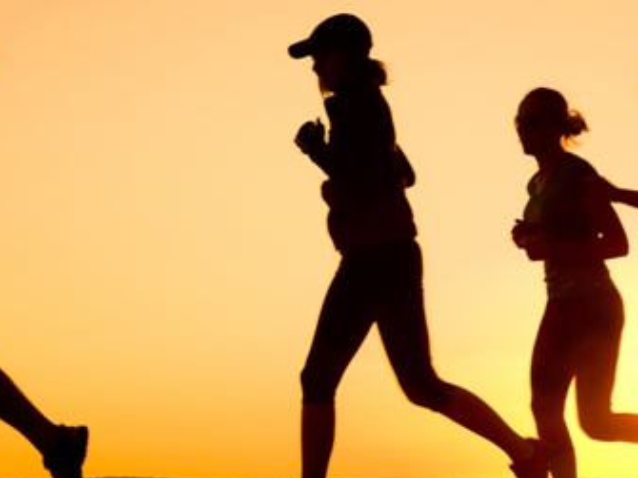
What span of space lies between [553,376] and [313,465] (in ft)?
4.70

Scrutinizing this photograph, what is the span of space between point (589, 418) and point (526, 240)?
0.90 metres

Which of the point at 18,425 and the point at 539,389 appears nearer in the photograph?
the point at 18,425

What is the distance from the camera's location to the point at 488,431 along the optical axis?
23.9 feet

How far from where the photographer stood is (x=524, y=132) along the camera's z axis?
306 inches

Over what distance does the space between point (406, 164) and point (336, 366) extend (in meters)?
0.98

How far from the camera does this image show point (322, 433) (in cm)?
688

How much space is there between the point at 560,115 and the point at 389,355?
5.32 feet

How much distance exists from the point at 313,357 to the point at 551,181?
1570 mm

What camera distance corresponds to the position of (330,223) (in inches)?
277

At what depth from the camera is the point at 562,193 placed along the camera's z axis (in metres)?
7.55

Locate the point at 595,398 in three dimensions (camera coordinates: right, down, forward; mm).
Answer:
(1328, 770, 7573)

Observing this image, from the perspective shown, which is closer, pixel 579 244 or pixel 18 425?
pixel 18 425

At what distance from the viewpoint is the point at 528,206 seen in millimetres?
7814

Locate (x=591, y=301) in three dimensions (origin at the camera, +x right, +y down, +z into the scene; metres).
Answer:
(1.30, 0.30, 7.51)

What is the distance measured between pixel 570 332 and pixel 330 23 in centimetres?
190

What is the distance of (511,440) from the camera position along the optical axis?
7403 mm

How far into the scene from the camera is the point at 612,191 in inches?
277

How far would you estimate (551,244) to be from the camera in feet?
24.8

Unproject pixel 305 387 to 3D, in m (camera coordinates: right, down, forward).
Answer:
(-0.06, 0.66, 6.95)
